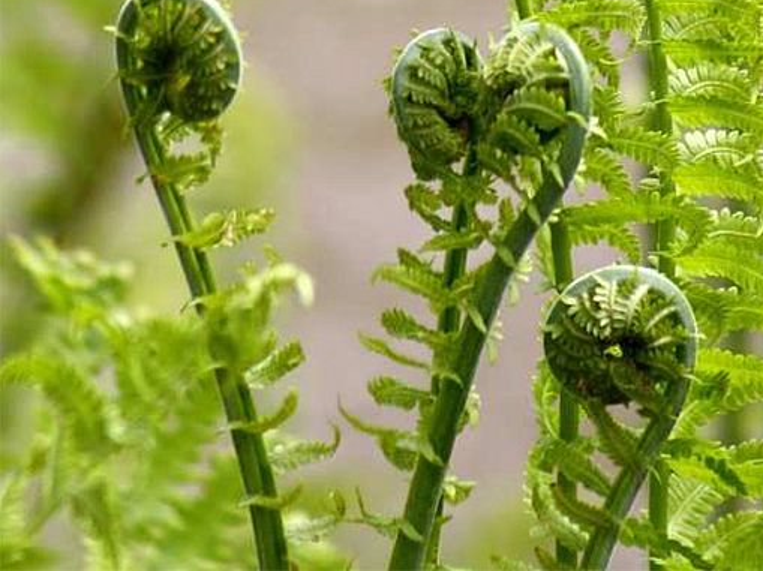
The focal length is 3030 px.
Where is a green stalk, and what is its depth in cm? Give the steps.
Position in the image: (451, 327)
Endpoints: (430, 564), (469, 150)
Apparent size = √((469 − 430)² + (564 − 150)²) = 416 px
Real size ≈ 11.5 cm
Distance = focal length × real size / apparent size = 3030 × 11.5 / 416 = 83.8 cm
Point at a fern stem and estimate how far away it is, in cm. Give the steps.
Position in the image: (483, 325)
Endpoints: (393, 568), (582, 60)
Apparent size = √((582 − 393)² + (568 − 60)²) = 542 px
Real size ≈ 14.6 cm
Distance = focal length × real size / apparent size = 3030 × 14.6 / 542 = 81.6 cm
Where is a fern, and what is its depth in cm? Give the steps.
Position in the image: (462, 216)
Endpoints: (394, 562), (516, 27)
Apparent size = √((516 − 394)² + (562 − 27)²) = 549 px
Real size ≈ 14.9 cm
Distance = focal length × real size / apparent size = 3030 × 14.9 / 549 = 82.2 cm
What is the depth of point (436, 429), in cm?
82.2
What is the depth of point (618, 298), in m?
0.796
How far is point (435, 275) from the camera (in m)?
0.837
